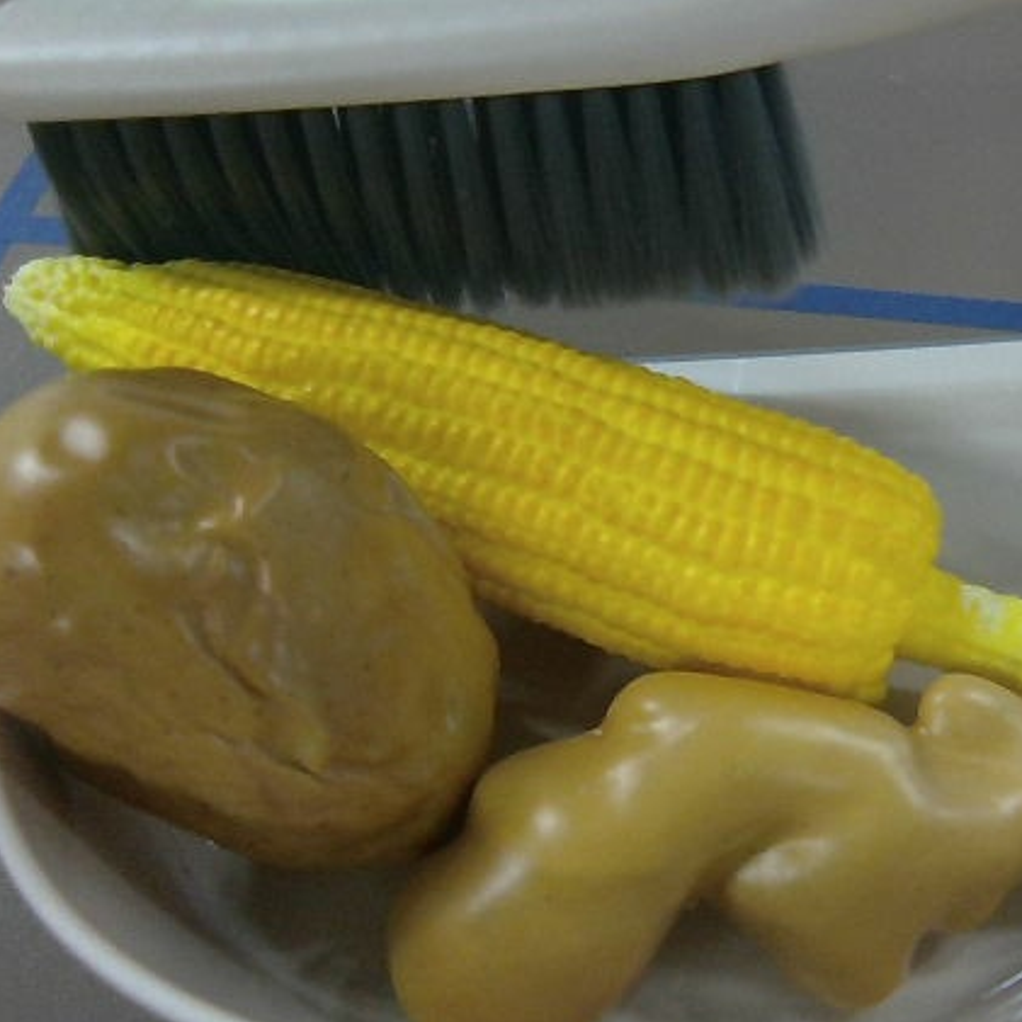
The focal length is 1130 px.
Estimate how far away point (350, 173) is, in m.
0.196
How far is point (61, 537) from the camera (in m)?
0.143
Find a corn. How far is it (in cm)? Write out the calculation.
Position in the image: (666, 520)
Opposite edges: (501, 606), (585, 355)
Apparent size = √((585 − 501)² + (606 − 355)²) = 265 px
Physical size ≈ 4.5 cm
Distance = focal length × physical size / apparent size = 1130 × 4.5 / 265 = 19.2 cm
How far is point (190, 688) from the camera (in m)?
0.149
